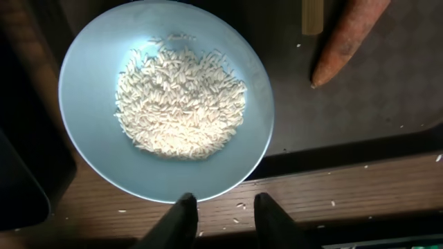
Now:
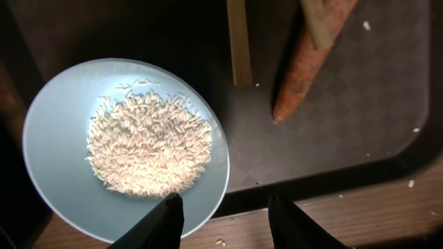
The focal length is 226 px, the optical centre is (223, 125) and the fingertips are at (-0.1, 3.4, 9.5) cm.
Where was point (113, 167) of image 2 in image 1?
[143, 124]
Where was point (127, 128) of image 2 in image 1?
[159, 85]
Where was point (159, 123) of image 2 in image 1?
[193, 81]
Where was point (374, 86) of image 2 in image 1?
[421, 53]
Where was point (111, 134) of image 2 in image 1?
[142, 90]
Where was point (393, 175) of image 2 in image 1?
[425, 148]
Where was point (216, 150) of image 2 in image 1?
[250, 112]
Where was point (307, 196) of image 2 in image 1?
[333, 165]
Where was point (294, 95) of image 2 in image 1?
[340, 58]
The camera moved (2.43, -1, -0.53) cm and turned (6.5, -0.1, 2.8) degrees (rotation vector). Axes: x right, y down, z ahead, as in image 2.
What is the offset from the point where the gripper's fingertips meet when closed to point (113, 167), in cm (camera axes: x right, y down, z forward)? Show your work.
Same point in image 1: (143, 124)
Lens distortion: small
With the camera's turn undone = (143, 124) rotated by (-6.5, 0.1, -2.8) degrees = (144, 154)
Disparity in x = 144 - 113 = 31 px
Pixels from centre = 144 - 223 = -79 px
Depth = (focal length * move right - pixels from centre * move ahead) / disparity = (226 * 2.43 - (-79) * (-0.53)) / 31 = (549.18 - 41.87) / 31 = 507.31 / 31 = 16.4 cm
Right of the camera = (x - centre x) * depth / focal length = (113 - 223) * 16.4 / 226 = -8.0 cm
Down from the camera = (y - centre y) * depth / focal length = (167 - 125) * 16.4 / 226 = 3.0 cm
From the fingertips = (right, down, depth) - fingertips = (-8.0, 3.0, 16.4) - (-0.1, 3.4, 9.5) = (-7.9, -0.4, 6.9) cm
Would closing now pinch that exact spot? no
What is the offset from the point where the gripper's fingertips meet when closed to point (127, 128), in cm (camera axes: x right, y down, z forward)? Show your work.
Same point in image 1: (159, 85)
Lens distortion: small
With the camera's turn undone = (159, 85) rotated by (-6.5, 0.1, -2.8) degrees = (159, 114)
Disparity in x = 159 - 127 = 32 px
Pixels from centre = 159 - 223 = -64 px
Depth = (focal length * move right - pixels from centre * move ahead) / disparity = (226 * 2.43 - (-64) * (-0.53)) / 32 = (549.18 - 33.92) / 32 = 515.26 / 32 = 16.1 cm
Right of the camera = (x - centre x) * depth / focal length = (127 - 223) * 16.1 / 226 = -6.8 cm
Down from the camera = (y - centre y) * depth / focal length = (128 - 125) * 16.1 / 226 = 0.2 cm
From the fingertips = (right, down, depth) - fingertips = (-6.8, 0.2, 16.1) - (-0.1, 3.4, 9.5) = (-6.7, -3.2, 6.6) cm
Would closing now pinch that exact spot? no
